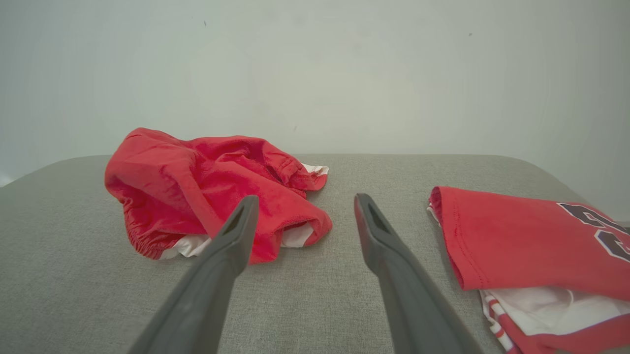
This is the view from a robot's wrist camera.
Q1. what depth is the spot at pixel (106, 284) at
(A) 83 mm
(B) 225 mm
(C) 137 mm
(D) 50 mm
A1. B

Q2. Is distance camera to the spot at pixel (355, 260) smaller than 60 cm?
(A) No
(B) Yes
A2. B

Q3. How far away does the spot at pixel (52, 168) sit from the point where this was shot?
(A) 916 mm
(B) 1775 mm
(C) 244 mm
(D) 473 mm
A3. D

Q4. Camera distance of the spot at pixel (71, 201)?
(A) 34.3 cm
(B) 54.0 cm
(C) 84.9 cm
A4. A

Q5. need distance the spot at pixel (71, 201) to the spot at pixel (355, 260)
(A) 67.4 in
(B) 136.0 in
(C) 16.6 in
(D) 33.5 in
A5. C

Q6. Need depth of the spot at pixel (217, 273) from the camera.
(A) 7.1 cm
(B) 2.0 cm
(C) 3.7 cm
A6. A

